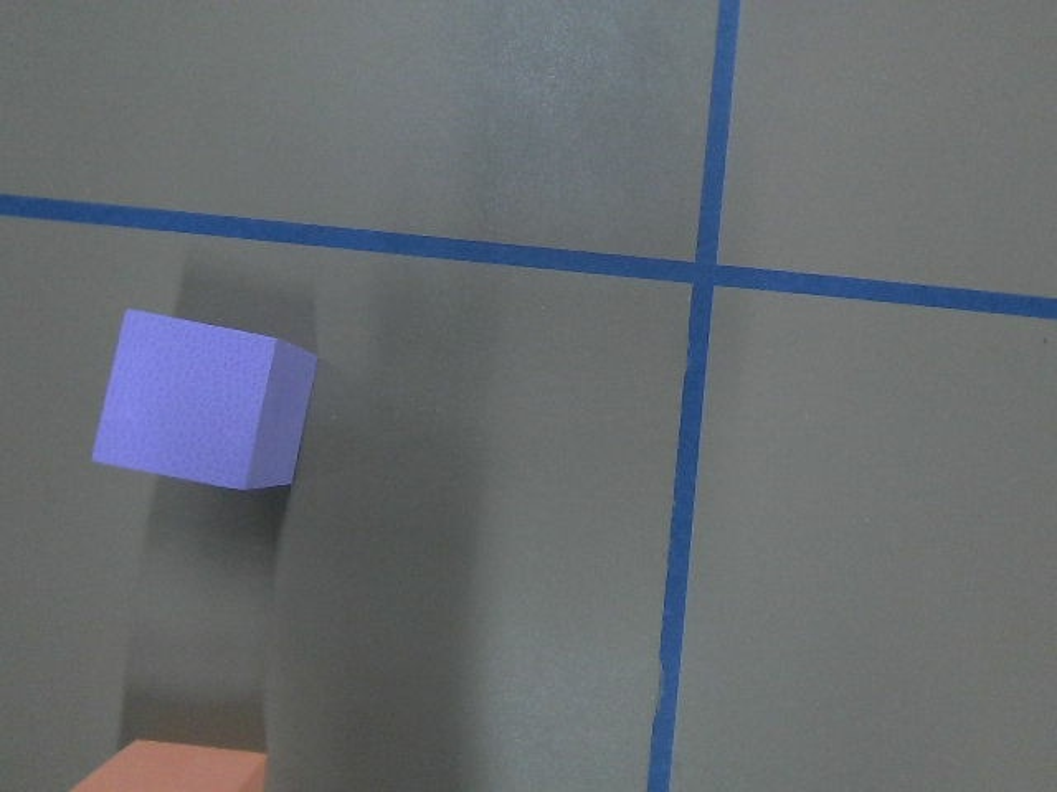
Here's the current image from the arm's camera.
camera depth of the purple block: 29.3cm
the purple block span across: 7.9cm
